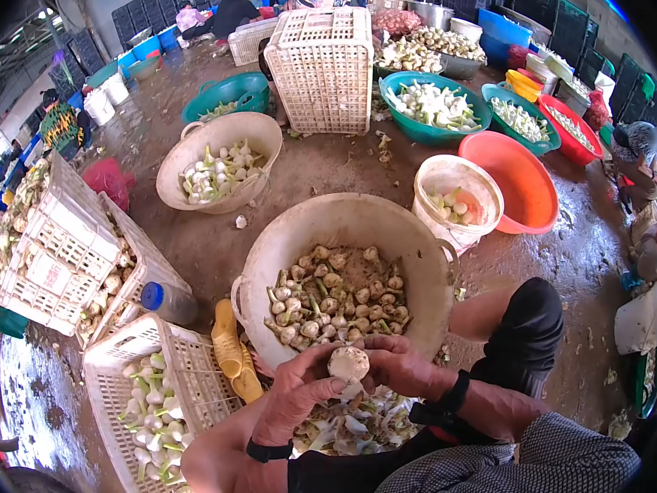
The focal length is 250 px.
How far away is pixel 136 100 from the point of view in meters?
1.99

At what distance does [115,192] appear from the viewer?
753mm

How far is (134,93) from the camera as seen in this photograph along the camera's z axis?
218.1 centimetres

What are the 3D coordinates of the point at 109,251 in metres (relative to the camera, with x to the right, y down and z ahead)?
(-0.559, 0.007, 0.462)

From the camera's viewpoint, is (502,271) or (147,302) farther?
(502,271)

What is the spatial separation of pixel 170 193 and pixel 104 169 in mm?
409

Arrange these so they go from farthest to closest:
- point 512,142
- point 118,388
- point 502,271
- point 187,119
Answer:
point 187,119, point 512,142, point 502,271, point 118,388

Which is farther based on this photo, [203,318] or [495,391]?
[203,318]

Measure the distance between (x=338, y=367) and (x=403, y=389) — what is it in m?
0.12

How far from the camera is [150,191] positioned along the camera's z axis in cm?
105.4

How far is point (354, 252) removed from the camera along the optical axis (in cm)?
81.2

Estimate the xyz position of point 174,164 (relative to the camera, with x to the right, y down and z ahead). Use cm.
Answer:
(-67.8, -37.1, 92.5)

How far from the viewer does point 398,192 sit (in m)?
0.93

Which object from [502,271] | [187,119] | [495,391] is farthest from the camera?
[187,119]

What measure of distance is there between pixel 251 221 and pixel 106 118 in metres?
2.88

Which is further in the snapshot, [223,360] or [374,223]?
[374,223]

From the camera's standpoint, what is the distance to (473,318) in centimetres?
44.0

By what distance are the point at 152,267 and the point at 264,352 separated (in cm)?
39.4

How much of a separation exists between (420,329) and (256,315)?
42.6 cm

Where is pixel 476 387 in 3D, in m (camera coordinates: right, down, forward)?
(0.215, 0.198, 0.274)

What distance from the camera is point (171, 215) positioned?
953 mm

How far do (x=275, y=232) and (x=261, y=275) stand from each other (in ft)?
0.41

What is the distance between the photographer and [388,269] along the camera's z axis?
770 mm
